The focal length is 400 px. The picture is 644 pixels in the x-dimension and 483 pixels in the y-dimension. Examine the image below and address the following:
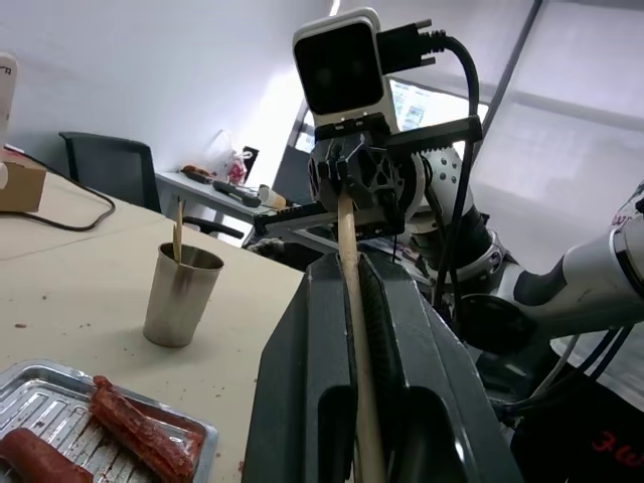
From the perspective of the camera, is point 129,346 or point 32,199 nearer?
point 129,346

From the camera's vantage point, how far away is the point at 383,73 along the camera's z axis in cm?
20.4

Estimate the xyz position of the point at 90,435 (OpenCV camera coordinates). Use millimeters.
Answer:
(-140, 118, 244)

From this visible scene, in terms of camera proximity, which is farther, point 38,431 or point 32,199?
point 32,199

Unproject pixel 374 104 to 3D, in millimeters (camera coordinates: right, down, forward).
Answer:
(30, -74, 209)

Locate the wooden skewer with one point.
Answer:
(352, 292)

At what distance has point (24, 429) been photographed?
221 millimetres

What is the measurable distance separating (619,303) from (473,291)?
0.346 feet

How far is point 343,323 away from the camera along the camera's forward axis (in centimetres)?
6.5

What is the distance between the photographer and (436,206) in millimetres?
287

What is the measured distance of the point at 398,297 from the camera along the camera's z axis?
0.241 ft

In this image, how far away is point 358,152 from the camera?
0.169 metres

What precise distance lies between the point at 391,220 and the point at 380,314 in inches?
4.41

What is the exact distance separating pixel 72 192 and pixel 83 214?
0.444 feet

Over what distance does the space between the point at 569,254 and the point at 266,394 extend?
34.6cm

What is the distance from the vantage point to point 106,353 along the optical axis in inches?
13.19

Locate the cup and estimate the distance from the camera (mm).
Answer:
[182, 294], 367 mm

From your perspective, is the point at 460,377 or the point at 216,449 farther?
the point at 216,449

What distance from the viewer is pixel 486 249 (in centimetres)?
33.8
